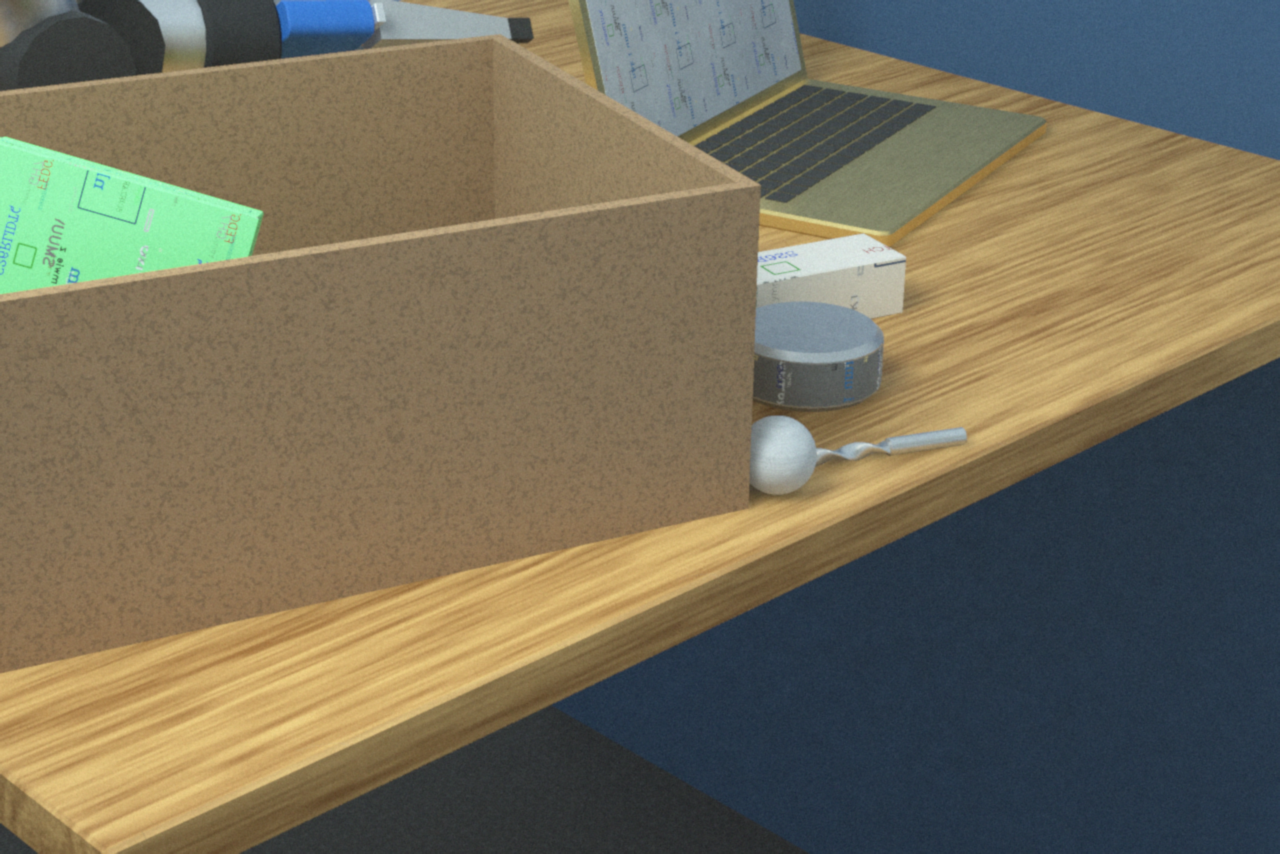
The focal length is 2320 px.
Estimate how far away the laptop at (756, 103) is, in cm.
158.1
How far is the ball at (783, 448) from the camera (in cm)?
116.0
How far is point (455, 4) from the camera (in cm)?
207.6
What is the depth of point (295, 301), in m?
1.00
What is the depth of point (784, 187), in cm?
158.1
